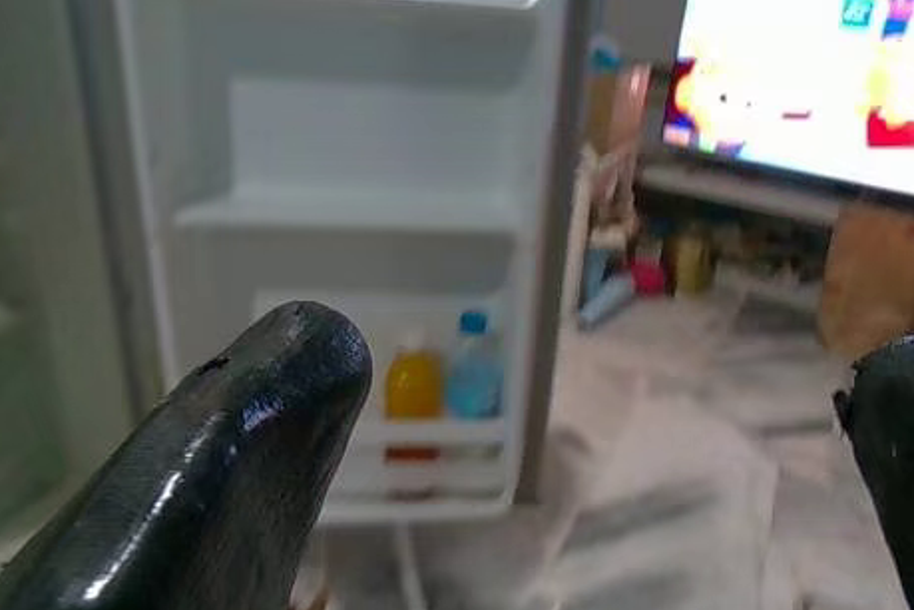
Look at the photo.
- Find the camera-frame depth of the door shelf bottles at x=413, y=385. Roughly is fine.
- about 85 cm
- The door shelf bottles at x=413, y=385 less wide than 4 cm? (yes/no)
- no
